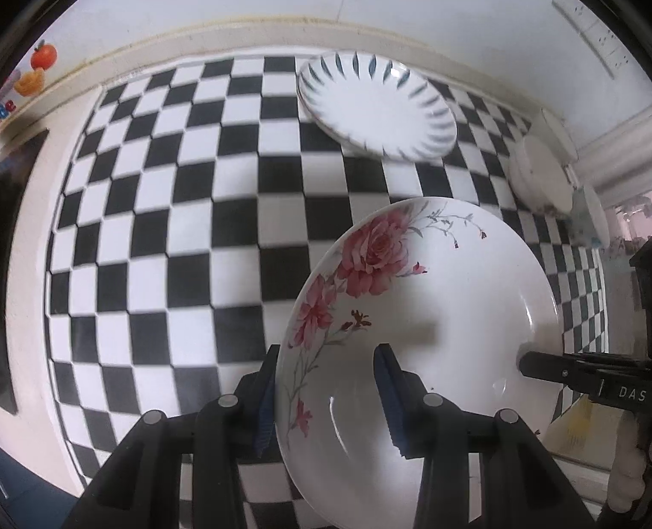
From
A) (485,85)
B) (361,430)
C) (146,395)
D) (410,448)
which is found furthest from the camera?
(485,85)

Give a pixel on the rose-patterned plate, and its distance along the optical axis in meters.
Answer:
[417, 333], 0.148 meters

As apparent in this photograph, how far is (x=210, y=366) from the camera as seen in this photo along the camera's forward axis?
0.171 metres

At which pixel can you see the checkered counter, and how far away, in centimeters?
[165, 230], 18.8 centimeters

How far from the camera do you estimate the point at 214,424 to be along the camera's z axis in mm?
59

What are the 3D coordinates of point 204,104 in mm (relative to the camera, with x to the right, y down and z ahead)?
(-130, -174, 222)

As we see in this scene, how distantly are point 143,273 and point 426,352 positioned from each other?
218 mm

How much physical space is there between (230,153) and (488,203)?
282mm

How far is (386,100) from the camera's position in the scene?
0.265 m

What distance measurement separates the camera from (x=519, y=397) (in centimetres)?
13.8

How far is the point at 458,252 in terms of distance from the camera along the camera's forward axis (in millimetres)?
140

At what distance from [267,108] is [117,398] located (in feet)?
1.004

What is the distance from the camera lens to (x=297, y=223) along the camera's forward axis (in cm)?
21.0

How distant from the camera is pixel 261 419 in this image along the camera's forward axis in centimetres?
7.1

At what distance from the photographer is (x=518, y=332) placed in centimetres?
14.8

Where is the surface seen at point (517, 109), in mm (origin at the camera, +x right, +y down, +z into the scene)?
(374, -316, 347)

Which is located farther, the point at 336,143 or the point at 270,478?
the point at 336,143

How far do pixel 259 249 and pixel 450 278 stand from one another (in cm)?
13.9

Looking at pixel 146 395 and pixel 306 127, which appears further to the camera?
pixel 306 127
